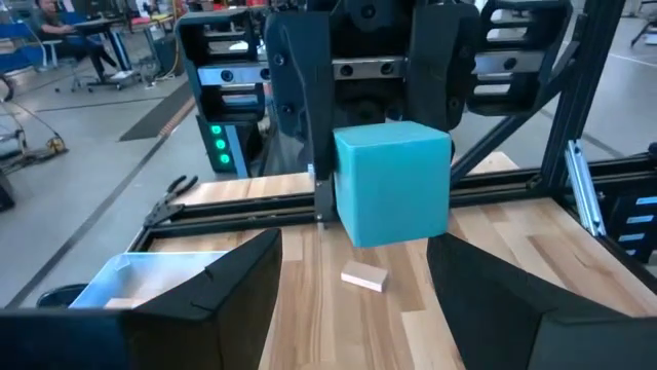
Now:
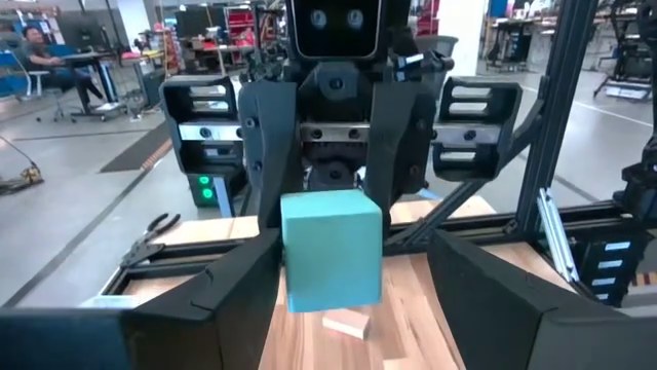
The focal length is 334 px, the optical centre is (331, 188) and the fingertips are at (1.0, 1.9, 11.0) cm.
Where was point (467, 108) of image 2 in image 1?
[505, 35]
